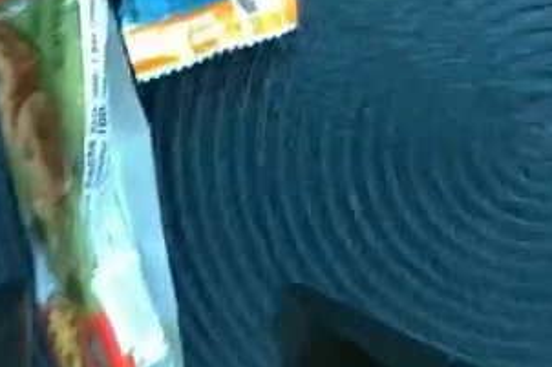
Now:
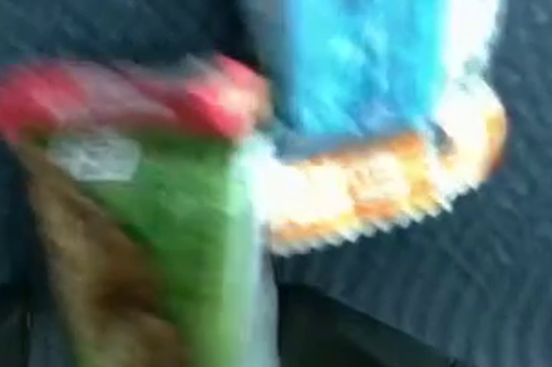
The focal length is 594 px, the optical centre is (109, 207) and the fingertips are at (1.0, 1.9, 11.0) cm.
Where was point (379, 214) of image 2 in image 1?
[207, 48]
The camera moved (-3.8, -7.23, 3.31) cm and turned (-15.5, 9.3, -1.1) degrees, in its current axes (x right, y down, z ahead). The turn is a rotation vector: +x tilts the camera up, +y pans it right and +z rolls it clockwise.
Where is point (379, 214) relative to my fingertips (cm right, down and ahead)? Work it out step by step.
Same point in image 1: (207, 48)
Lens distortion: small
With the camera's turn undone = (207, 48) rotated by (15.5, -9.3, 1.1) degrees = (120, -138)
Disparity in y = -138 - 214 = -352 px
Pixels from centre = -138 - 207 = -345 px
Depth = (focal length * move down - pixels from centre * move ahead) / disparity = (594 * (-7.23) - (-345) * 3.31) / (-352) = (-4294.62 - (-1141.95)) / (-352) = -3152.67 / (-352) = 9.0 cm
Right of the camera = (x - centre x) * depth / focal length = (379 - 109) * 9.0 / 594 = 4.1 cm
Down from the camera = (y - centre y) * depth / focal length = (214 - 207) * 9.0 / 594 = 0.1 cm
Offset = (right, down, depth) - fingertips = (4.1, 0.1, 9.0) - (1.0, 1.9, 11.0) = (3.1, -1.8, -2.0) cm
Would the fingertips close on that exact spot? no
